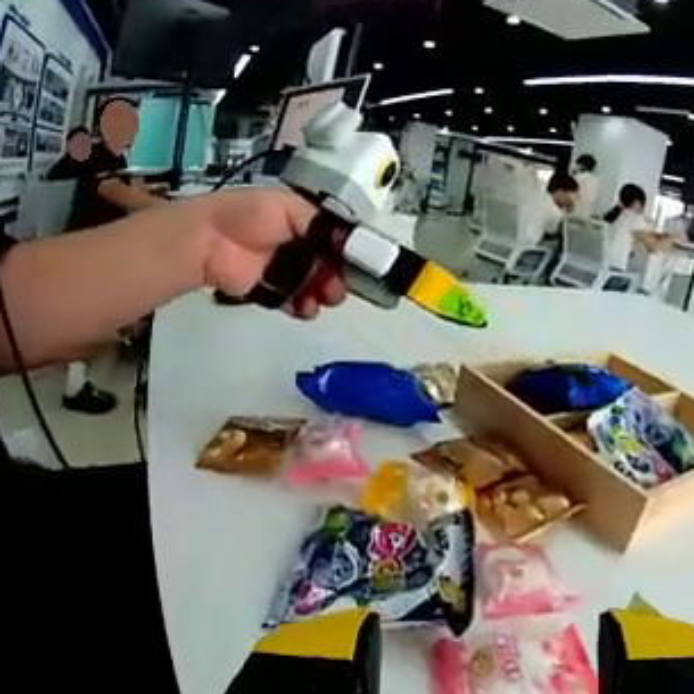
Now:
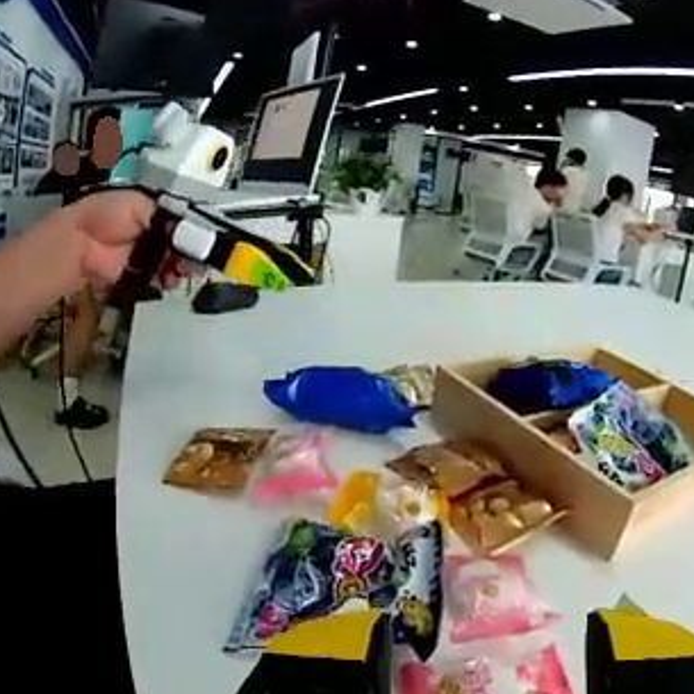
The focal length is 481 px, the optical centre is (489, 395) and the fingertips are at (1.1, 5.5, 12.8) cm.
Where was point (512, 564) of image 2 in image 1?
[535, 551]
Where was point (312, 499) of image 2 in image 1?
[346, 486]
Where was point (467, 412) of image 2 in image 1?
[490, 410]
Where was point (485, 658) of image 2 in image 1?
[513, 635]
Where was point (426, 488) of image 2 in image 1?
[454, 479]
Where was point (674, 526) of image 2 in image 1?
[684, 524]
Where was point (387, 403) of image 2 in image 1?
[415, 399]
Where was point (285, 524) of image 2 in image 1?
[320, 509]
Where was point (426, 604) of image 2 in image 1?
[459, 584]
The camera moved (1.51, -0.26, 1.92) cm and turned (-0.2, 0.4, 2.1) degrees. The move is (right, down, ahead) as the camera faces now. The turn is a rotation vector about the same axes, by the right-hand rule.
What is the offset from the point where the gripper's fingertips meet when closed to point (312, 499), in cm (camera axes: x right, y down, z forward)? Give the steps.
In image 1: (346, 486)
Lens distortion: too large to triangulate
Depth by eye ≈ 26.8 cm
Right of the camera ≈ -10.5 cm
Down from the camera ≈ 6.2 cm
Offset = (right, down, depth) - fingertips = (-10.5, 6.2, 26.8) - (1.1, 5.5, 12.8) = (-11.6, 0.7, 14.0) cm
Between the fingers? no
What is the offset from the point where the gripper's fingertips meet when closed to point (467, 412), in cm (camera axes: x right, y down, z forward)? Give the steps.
In image 1: (490, 410)
Lens distortion: small
Corrected for the turn = (490, 410) rotated by (0.2, -0.4, -2.1) degrees = (487, 408)
Shift in x = 487 - 467 = 20 px
Pixels from centre = 487 - 489 = -2 px
Depth = (focal length × move right - pixels from centre × move ahead) / shift = (481 × 1.51 - (-2) × 1.92) / 20 = (726.31 - (-3.84)) / 20 = 730.15 / 20 = 36.5 cm
Right of the camera = (x - centre x) × depth / focal length = (467 - 489) × 36.5 / 481 = -1.7 cm
Down from the camera = (y - centre y) × depth / focal length = (412 - 395) × 36.5 / 481 = 1.3 cm
Offset = (right, down, depth) - fingertips = (-1.7, 1.3, 36.5) - (1.1, 5.5, 12.8) = (-2.8, -4.2, 23.7) cm
Between the fingers? no
